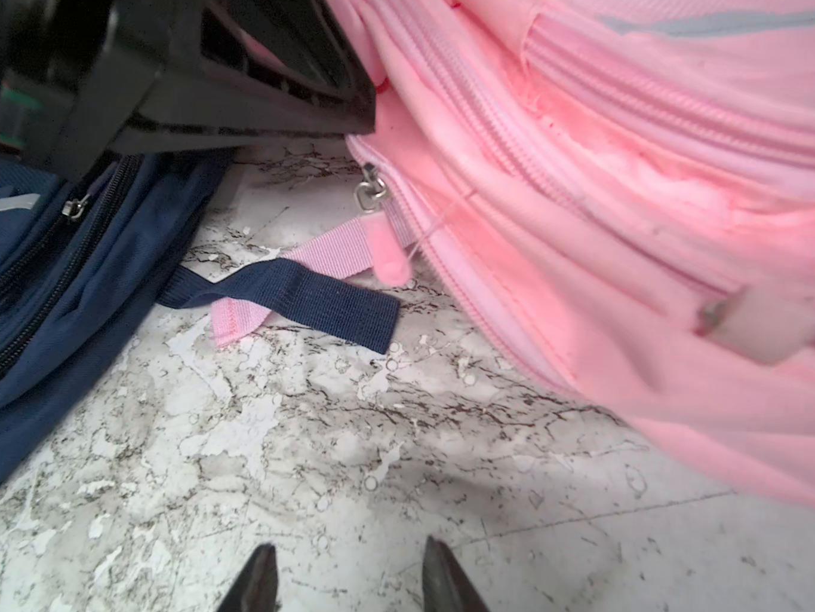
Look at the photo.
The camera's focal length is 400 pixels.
Input: Vertical direction only, in the image: which way is the black side zipper seen at 3,359 from the pink fabric seen at 633,175, up or down?
Output: down
Input: Compared to the long pink strap seen at 338,254, is the pink fabric seen at 633,175 more to the left or to the right in this photo?
Output: right
Input: Seen from the camera, does the long pink strap seen at 338,254 have to move closer or farther to get over to the pink fabric seen at 633,175?
Output: closer
Input: To reach the pink fabric seen at 633,175, which way would the black side zipper seen at 3,359 need to slide across the image, right or left?
Output: right
Input: Toward the pink fabric seen at 633,175: does the black side zipper seen at 3,359 go closer to the camera or farther from the camera?
Output: closer
Input: If the robot picked up the black side zipper seen at 3,359 and carried it over to the long pink strap seen at 338,254, would it move up or down in the image?
Output: up
